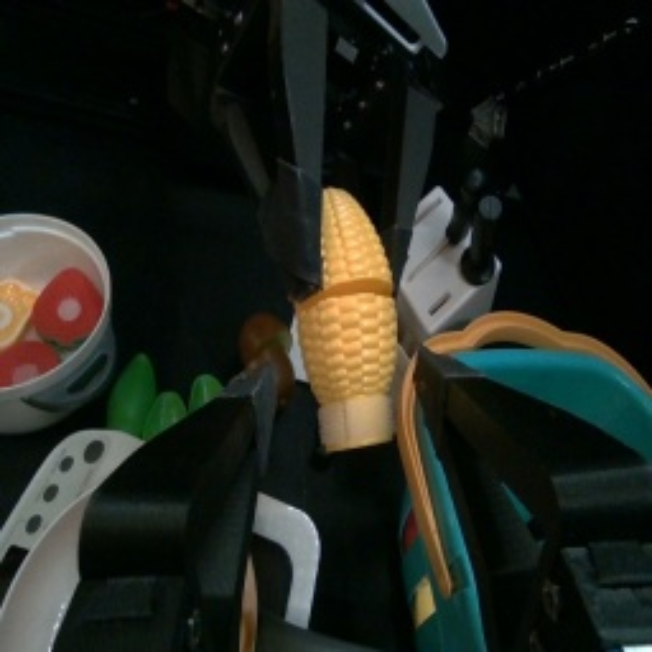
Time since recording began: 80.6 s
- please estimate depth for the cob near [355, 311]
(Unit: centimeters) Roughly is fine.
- 14 cm.
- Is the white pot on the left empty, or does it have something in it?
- It has red and yellow toy food pieces in it.
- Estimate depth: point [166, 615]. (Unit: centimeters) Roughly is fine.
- 7 cm.
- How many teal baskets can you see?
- There is one teal basket.
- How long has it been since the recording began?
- It has been 80.6 seconds since the recording began.
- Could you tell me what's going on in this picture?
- Black robot grippers are around a yellow toy corn cob above a dark surface, with a white pot of toy food, green toy pieces, a white toy knife block and a teal basket with an orange handle nearby.
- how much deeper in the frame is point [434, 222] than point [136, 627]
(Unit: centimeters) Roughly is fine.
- 22 cm.
